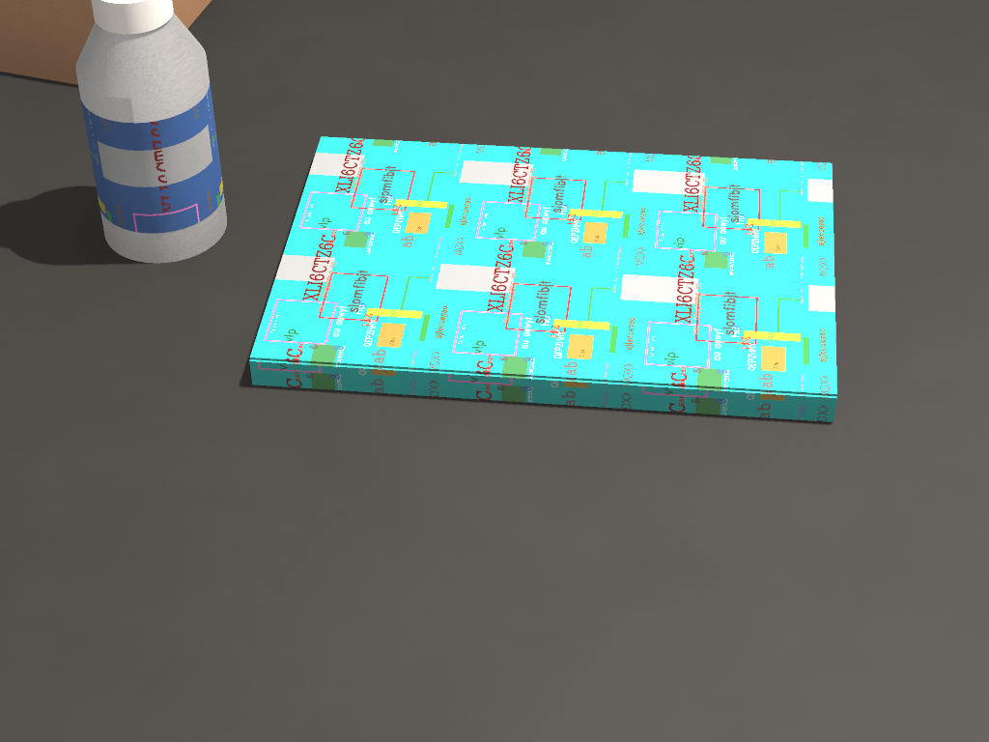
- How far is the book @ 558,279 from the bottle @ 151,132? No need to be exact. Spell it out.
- seventeen centimetres
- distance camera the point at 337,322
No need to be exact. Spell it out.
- seventy-six centimetres
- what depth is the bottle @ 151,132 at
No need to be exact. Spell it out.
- seventy-seven centimetres
